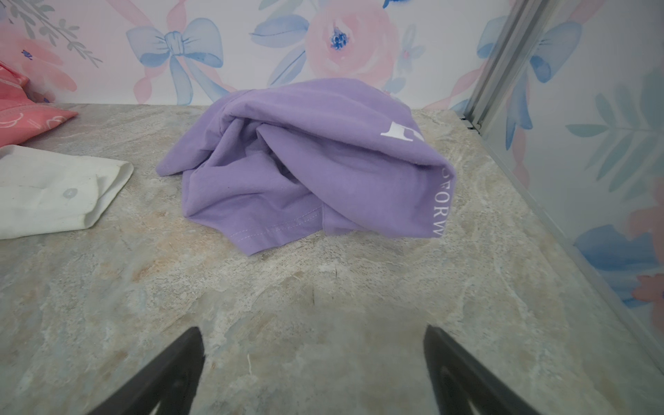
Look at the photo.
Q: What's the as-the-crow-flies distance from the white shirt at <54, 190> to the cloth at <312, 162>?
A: Around 27.8 cm
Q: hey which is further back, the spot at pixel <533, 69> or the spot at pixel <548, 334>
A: The spot at pixel <533, 69>
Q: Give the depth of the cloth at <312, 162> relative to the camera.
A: Around 20.0 cm
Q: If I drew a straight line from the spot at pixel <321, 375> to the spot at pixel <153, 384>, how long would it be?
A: Around 11.6 cm
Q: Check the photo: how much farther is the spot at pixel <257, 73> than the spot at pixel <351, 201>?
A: Around 20.6 cm
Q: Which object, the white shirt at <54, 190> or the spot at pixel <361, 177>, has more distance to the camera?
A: The white shirt at <54, 190>
